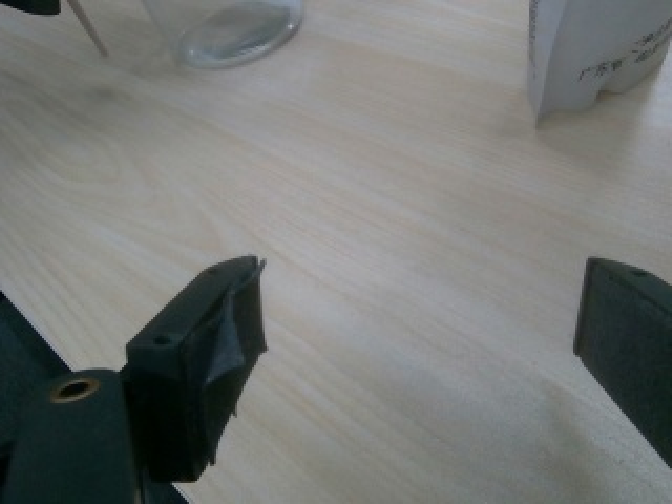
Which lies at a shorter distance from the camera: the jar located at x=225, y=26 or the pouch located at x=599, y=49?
the pouch
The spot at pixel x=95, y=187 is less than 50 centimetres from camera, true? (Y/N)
Y
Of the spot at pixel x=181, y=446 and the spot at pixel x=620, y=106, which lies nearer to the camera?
the spot at pixel x=181, y=446
